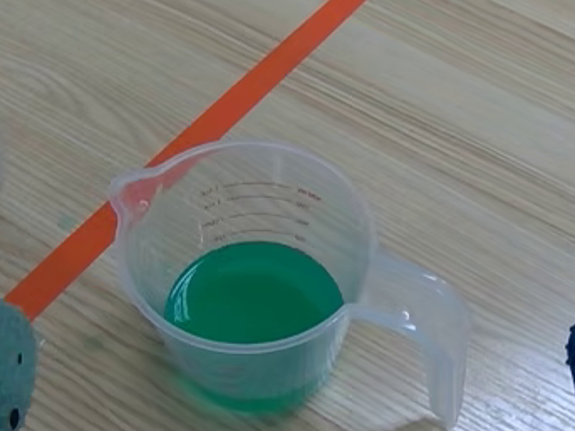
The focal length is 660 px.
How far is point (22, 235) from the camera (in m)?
0.326
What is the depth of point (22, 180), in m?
0.343
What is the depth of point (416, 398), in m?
0.306
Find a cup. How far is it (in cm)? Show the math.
Pixel: (223, 193)
Edges: (279, 403), (299, 150)
Size in pixels = sqrt((299 - 279)**2 + (403 - 150)**2) = 254 px
Actual size ~ 10.4 cm
Depth = focal length * actual size / size in pixels = 660 * 10.4 / 254 = 27.0 cm
